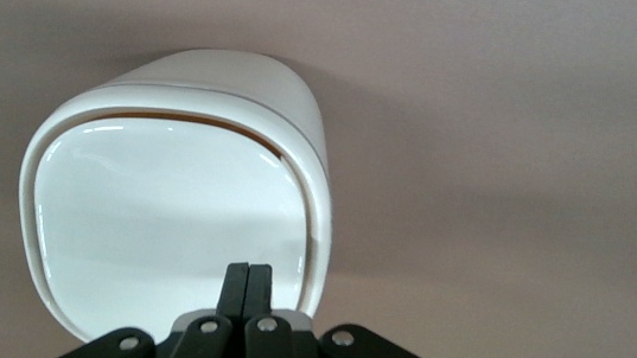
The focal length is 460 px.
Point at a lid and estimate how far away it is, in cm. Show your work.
Location: (150, 204)
Edges: (37, 228), (306, 228)
Span in the image = 306 - 37 = 269 px
True span ≈ 10.7 cm
Distance from the camera = focal length · true span / span in the image = 460 · 10.7 / 269 = 18.3 cm
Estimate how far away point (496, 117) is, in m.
0.29
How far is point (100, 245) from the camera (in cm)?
18.1
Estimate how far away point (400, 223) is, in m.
0.32
